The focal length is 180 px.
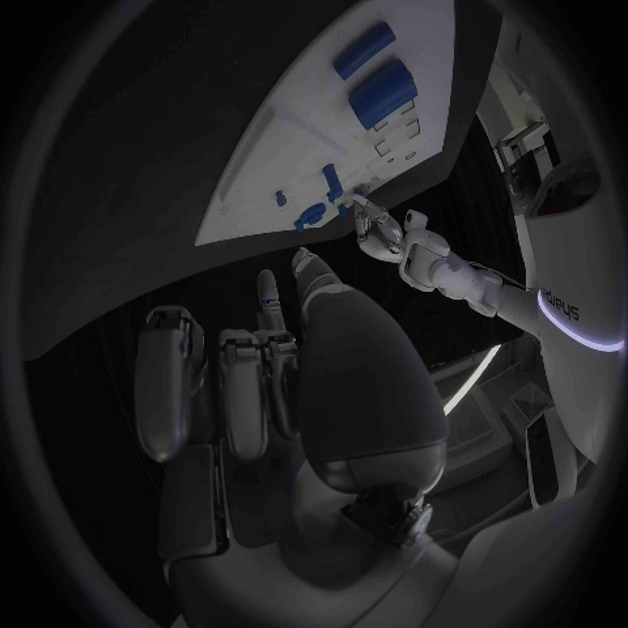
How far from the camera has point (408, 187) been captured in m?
0.487

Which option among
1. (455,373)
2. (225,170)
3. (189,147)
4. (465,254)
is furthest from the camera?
(455,373)

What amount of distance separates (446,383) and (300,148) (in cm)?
298.6

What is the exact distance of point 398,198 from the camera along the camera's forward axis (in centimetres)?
56.7

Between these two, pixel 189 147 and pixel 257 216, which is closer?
pixel 189 147

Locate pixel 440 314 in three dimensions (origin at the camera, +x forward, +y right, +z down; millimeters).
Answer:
(1029, 906, 10)

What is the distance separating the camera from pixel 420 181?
45.8cm

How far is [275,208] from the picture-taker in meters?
0.289

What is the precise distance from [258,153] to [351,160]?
168 mm

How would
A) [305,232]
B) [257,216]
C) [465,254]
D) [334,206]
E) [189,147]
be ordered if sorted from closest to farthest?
1. [189,147]
2. [257,216]
3. [334,206]
4. [305,232]
5. [465,254]

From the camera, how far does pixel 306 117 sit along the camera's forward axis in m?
0.133

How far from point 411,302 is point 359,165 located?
0.991m

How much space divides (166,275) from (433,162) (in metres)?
0.682

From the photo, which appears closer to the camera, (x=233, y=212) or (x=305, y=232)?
(x=233, y=212)

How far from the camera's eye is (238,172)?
0.149 metres

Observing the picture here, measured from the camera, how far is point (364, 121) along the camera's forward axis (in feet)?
0.408

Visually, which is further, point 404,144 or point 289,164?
point 404,144

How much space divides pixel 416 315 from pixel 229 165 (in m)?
1.220

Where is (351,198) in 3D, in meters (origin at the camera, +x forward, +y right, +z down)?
(0.389, 0.100, -0.225)

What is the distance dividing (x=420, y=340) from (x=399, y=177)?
100.8 cm

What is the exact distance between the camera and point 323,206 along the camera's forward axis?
36.6cm

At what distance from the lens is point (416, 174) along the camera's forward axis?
39.3cm

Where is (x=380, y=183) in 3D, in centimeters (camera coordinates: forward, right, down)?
(37.2, 17.3, -25.7)
